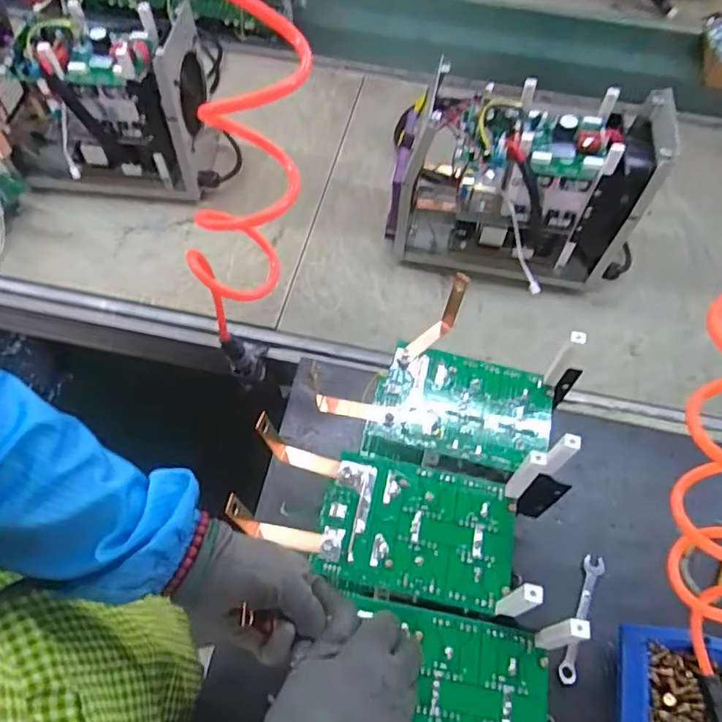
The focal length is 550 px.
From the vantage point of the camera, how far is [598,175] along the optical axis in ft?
2.13

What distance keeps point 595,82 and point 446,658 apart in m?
1.12

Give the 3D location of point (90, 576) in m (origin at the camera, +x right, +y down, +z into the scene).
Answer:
(-0.183, 0.146, 0.373)

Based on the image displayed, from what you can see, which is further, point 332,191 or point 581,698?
point 332,191

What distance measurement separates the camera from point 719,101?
3.396 ft

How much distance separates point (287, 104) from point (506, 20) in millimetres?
567

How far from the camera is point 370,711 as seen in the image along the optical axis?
14.01 inches

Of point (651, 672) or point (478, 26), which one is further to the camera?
point (478, 26)

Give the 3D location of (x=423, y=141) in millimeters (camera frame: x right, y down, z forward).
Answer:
(75, -263, 661)

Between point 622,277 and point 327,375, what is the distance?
1.494 ft

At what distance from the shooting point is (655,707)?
0.50 metres

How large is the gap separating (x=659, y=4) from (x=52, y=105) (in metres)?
1.22

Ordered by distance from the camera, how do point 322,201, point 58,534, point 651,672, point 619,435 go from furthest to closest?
point 322,201 > point 619,435 > point 651,672 > point 58,534

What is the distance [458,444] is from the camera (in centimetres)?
53.5

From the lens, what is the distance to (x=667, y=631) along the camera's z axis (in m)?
0.51

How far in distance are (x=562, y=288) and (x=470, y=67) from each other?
0.61 m

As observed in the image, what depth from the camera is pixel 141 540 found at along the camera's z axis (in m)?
0.38

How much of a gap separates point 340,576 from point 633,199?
0.55 metres

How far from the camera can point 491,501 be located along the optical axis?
1.624 feet

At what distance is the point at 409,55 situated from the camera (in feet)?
3.43

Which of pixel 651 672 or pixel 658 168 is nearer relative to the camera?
pixel 651 672

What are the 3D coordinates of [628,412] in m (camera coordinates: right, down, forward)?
(0.344, 0.066, 0.708)

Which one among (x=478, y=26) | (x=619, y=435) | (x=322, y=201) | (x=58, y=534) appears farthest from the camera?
(x=478, y=26)
